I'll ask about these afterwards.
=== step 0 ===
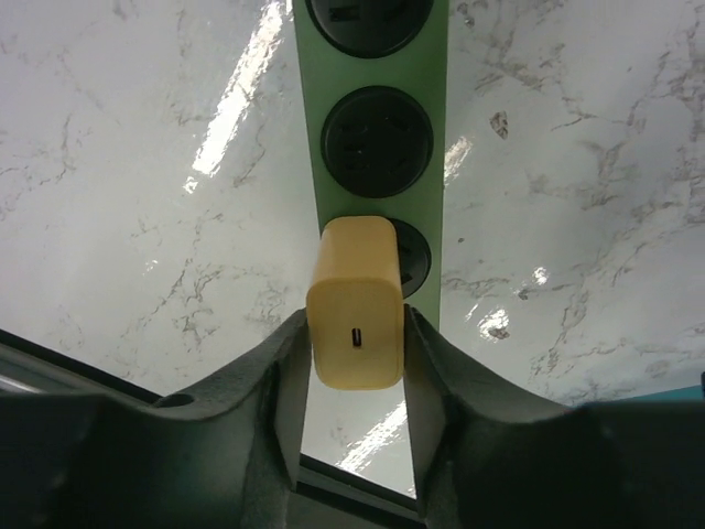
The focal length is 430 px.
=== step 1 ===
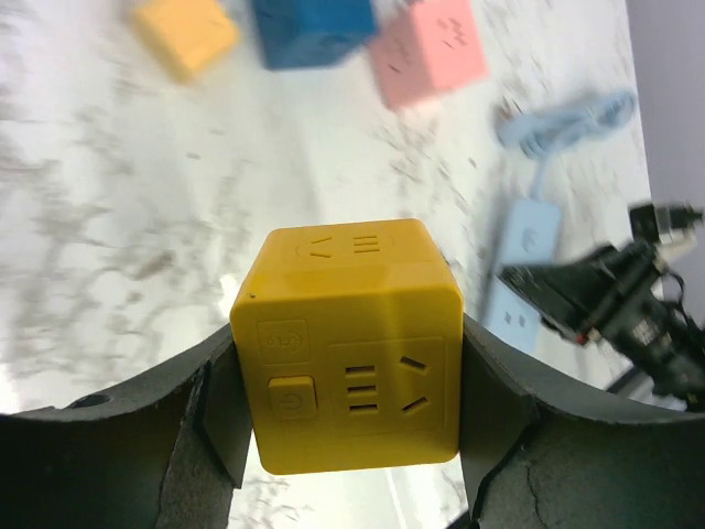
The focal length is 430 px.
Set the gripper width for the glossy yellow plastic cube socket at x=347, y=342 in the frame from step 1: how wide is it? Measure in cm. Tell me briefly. Just about 5.7 centimetres.
